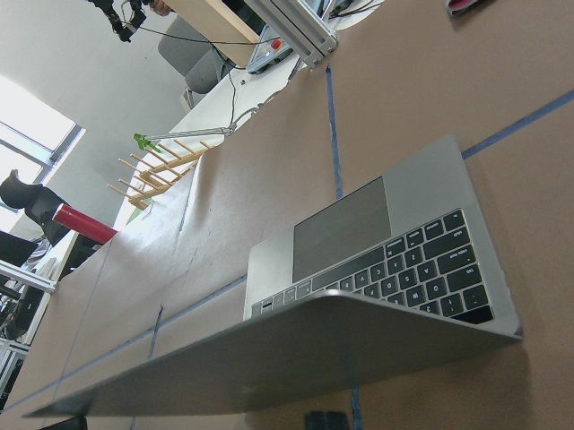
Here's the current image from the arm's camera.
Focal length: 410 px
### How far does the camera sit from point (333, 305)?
6.8 inches.

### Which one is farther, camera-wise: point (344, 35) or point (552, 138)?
Point (344, 35).

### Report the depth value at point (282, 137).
27.9 inches.

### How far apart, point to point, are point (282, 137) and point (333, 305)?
22.1 inches.

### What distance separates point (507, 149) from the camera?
14.5 inches.

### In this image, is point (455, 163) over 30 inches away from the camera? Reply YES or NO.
NO.

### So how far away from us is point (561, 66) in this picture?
14.5 inches.

